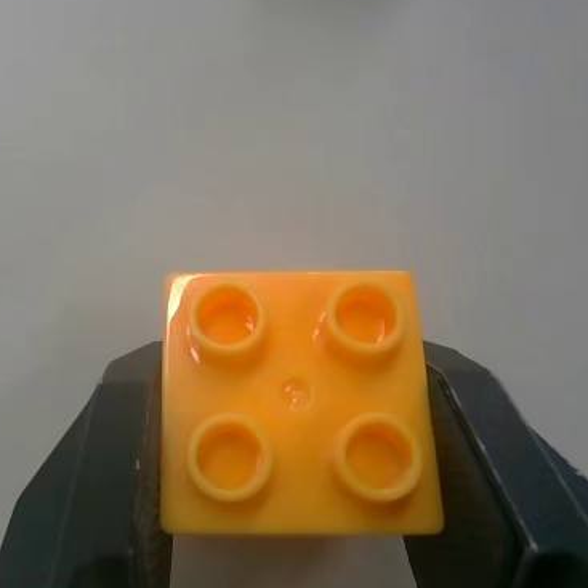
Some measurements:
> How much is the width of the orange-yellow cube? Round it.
I'd estimate 3 cm.
